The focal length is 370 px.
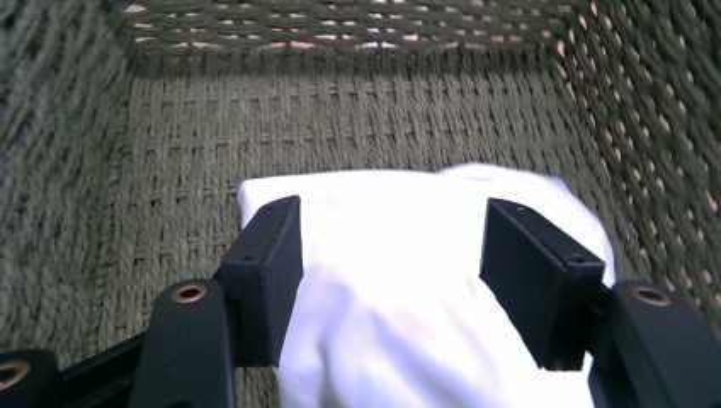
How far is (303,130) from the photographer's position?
0.641 ft

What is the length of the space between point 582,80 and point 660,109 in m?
0.052

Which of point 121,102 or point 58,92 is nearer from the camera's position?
point 58,92

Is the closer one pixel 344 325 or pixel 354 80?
pixel 344 325

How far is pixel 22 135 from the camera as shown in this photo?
113mm

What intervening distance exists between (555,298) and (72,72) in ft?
0.579

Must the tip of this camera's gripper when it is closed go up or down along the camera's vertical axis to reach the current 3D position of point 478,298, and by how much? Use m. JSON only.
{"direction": "down", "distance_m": 0.023}

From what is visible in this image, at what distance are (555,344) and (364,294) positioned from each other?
5.6 centimetres

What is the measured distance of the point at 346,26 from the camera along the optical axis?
204 millimetres

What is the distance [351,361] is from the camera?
120 mm

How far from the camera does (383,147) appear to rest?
0.645 feet

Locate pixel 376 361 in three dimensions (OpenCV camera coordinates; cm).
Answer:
(0.5, 4.6, 10.8)

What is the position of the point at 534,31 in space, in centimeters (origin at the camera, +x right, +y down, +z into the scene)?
(10.6, -10.5, 22.3)

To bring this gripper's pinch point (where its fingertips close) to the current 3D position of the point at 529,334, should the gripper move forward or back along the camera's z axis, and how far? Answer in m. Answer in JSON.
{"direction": "back", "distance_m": 0.039}

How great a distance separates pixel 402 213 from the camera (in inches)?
5.55

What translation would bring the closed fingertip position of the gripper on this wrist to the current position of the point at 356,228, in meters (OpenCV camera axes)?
(-0.011, 0.001, 0.021)

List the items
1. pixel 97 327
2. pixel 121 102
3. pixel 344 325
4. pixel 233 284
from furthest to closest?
1. pixel 121 102
2. pixel 97 327
3. pixel 344 325
4. pixel 233 284

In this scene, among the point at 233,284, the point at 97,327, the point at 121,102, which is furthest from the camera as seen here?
the point at 121,102

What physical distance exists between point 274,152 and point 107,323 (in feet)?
0.340

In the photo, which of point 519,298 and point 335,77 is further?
point 335,77

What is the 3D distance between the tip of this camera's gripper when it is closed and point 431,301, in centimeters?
2.6

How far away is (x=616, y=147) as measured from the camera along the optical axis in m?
0.195

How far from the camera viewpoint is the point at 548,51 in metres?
0.234

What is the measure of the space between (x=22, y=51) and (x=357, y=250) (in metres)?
0.122

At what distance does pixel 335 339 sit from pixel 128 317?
0.302 feet

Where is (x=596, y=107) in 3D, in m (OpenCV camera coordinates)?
(0.132, -0.054, 0.205)

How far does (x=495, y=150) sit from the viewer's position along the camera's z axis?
0.668ft
